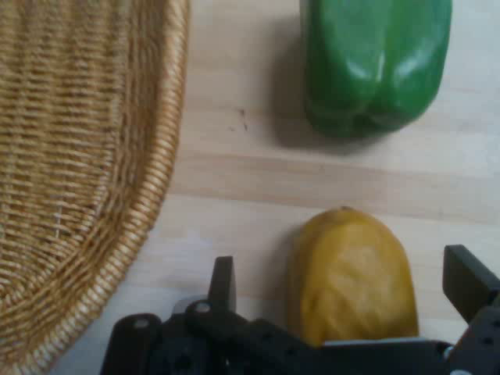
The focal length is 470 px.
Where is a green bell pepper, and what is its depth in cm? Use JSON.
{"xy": [375, 63], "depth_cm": 19.5}
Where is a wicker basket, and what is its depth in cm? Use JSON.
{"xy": [79, 156], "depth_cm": 24.6}
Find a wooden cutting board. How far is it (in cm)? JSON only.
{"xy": [235, 180], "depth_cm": 24.7}
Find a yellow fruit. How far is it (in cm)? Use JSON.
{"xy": [351, 273], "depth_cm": 18.2}
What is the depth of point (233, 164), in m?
0.249
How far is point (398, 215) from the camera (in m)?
0.242
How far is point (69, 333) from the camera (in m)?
0.182
